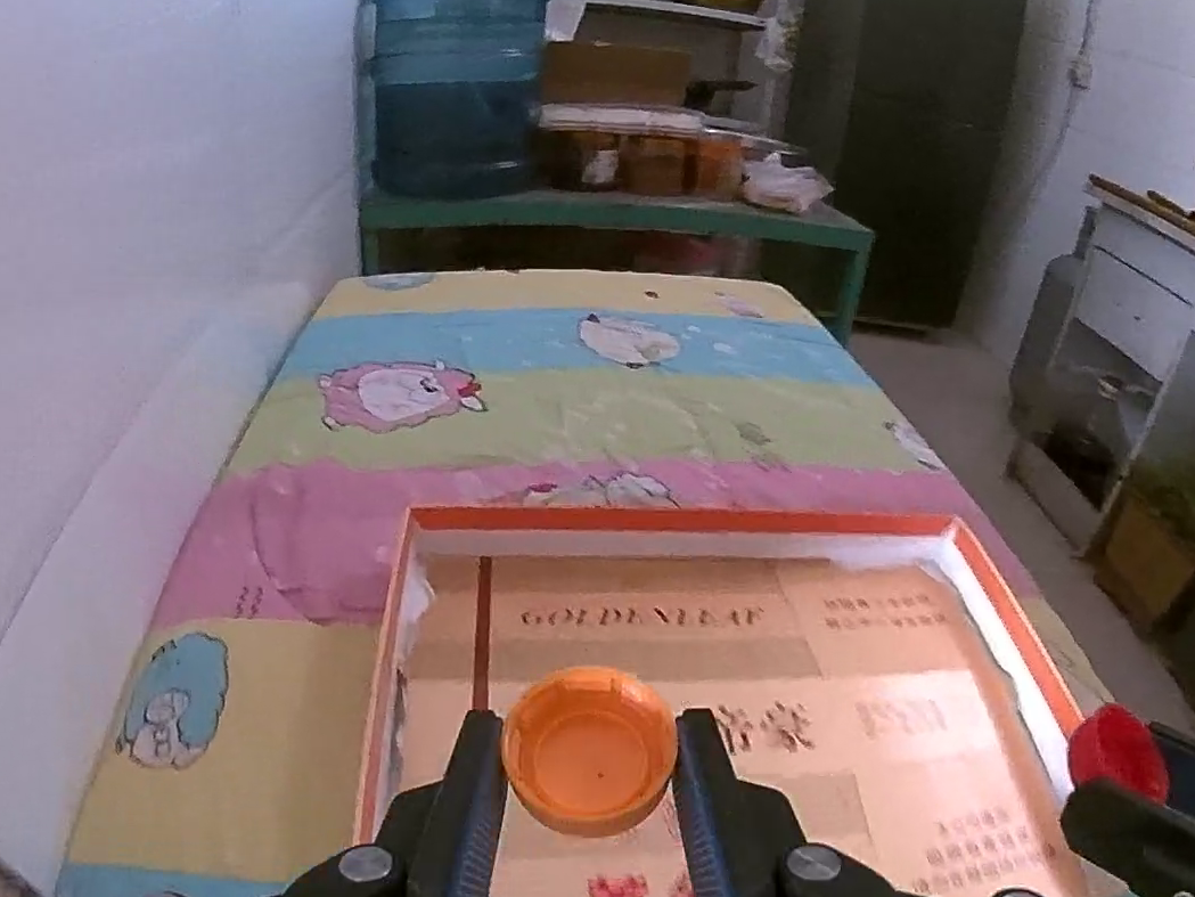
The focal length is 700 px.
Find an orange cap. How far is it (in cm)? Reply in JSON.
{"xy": [590, 738], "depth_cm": 11.7}
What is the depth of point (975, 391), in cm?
185.1
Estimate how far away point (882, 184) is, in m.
1.768
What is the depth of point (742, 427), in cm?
47.4
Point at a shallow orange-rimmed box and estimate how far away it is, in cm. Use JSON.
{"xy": [869, 666], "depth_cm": 30.5}
